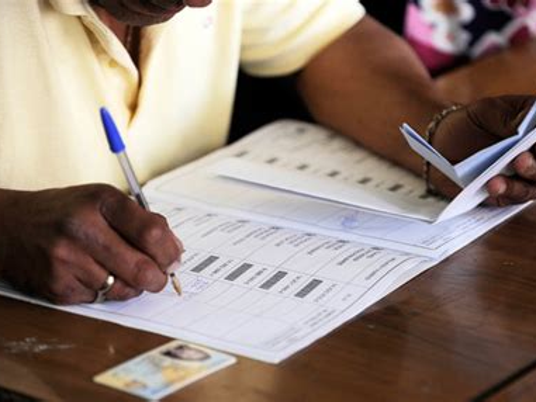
the camera and the beaded bracelet more than 10 ft apart?
nope
Work out how far the beaded bracelet located at (428, 139) is from the blue ballpoint pen located at (128, 172). Answer in feet.
1.0
From the camera's point of view, how much farther is the surface at (286, 34) than the blue ballpoint pen located at (128, 172)? Answer in feet.
1.2
Is the surface at (526, 342) nearer the camera than the surface at (80, 10), or is it the reverse?
surface at (526, 342)
Tell me the distance between the surface at (331, 99) and the surface at (286, 34). Answer in feet.
0.2
Depth of the surface at (331, 99) from the viewer? Answer in feet.
5.4
